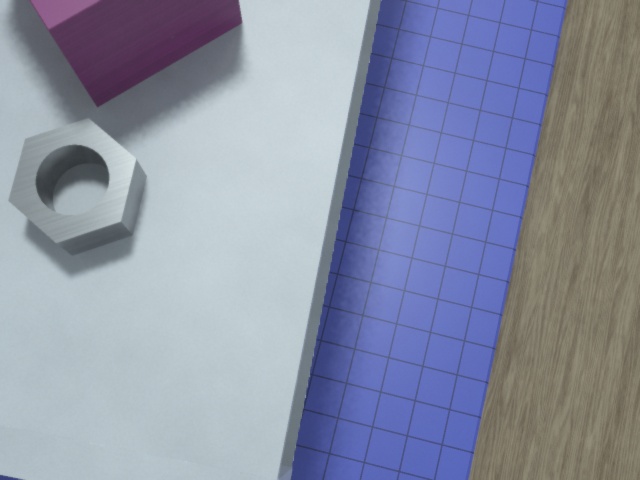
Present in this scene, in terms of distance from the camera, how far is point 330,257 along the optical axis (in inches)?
20.29

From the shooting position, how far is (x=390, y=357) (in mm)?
518

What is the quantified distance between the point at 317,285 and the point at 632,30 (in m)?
1.045

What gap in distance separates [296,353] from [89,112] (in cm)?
11.6

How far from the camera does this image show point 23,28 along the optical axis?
1.097 ft

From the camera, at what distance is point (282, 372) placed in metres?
0.306

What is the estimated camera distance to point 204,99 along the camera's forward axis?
32.9 cm

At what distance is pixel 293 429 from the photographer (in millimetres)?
493

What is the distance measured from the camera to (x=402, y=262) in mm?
531

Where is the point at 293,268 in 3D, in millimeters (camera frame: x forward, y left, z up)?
(314, 9, -10)

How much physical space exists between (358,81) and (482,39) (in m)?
0.088

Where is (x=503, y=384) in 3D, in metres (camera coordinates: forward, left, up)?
(1.250, -0.256, -0.202)

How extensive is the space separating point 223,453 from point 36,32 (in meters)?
0.169

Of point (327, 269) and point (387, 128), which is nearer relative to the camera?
point (327, 269)

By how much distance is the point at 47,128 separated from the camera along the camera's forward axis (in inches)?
12.82

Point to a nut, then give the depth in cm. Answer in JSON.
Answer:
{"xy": [60, 158], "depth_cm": 31.0}

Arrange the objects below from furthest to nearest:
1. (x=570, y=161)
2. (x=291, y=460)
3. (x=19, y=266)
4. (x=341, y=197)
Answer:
(x=570, y=161) → (x=341, y=197) → (x=291, y=460) → (x=19, y=266)

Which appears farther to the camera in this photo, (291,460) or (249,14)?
(291,460)
